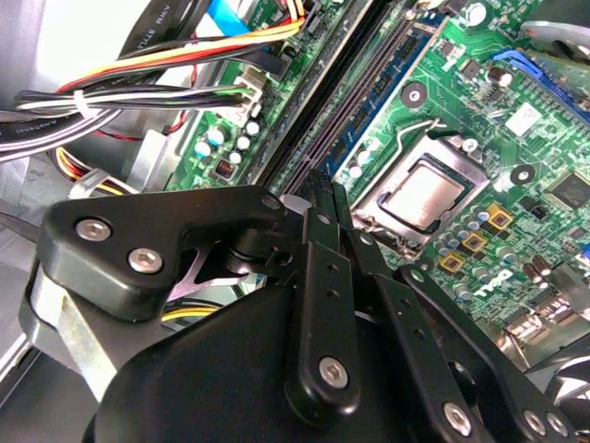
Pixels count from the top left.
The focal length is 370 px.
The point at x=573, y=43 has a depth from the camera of 0.114 meters.
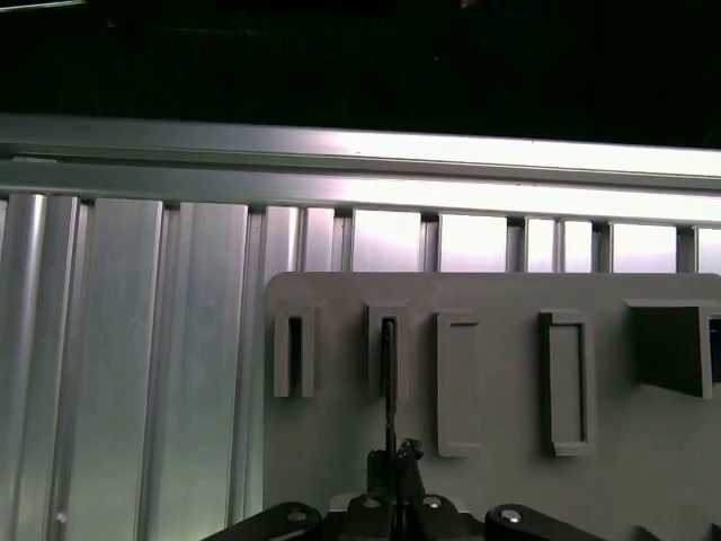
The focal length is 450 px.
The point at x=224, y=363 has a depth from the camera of 0.197 meters.
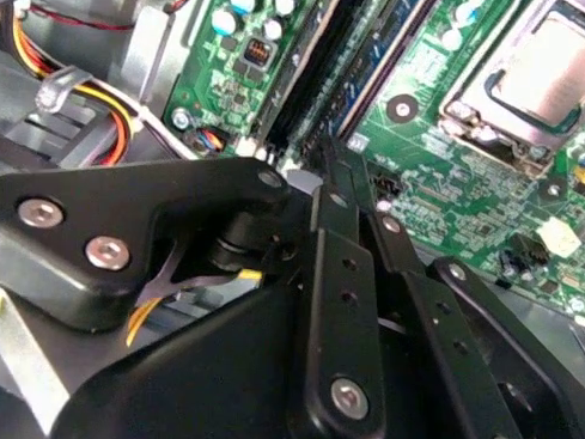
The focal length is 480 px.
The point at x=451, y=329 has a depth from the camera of 0.091 meters.
